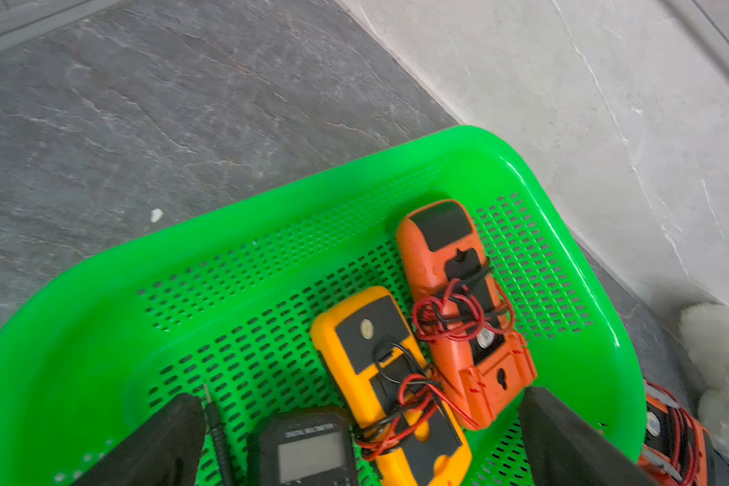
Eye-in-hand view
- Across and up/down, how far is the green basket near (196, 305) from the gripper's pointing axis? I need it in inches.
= left by 4 and down by 2
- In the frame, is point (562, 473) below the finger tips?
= yes
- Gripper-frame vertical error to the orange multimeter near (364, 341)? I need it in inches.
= down by 4
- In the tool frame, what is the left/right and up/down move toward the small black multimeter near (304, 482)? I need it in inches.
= left by 1 and down by 5
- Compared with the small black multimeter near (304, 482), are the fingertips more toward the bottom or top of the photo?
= top
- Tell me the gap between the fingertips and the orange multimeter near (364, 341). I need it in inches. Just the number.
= 6
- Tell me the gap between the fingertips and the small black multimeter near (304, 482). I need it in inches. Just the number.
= 5
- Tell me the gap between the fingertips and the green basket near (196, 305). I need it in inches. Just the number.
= 6
